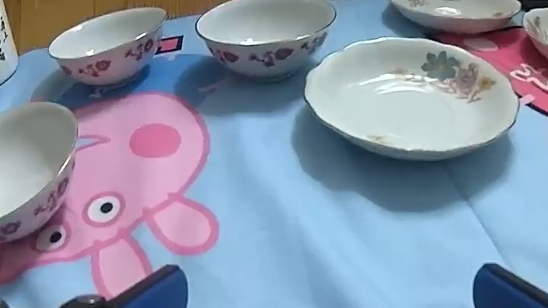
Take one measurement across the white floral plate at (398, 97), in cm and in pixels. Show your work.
True size ≈ 11.6 cm
Opposite edges: (305, 91), (518, 105)
Size in the image = √((518 − 305)² + (105 − 91)²) = 213 px
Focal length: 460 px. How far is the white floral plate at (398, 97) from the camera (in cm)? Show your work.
Depth = focal length × true size ÷ size in the image = 460 × 11.6 ÷ 213 = 25.1 cm
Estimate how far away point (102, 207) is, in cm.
20.7
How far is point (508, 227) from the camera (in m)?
0.20
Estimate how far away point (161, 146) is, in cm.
24.2
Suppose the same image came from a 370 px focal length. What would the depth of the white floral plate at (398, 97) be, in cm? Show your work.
Depth = focal length × true size ÷ size in the image = 370 × 11.6 ÷ 213 = 20.2 cm
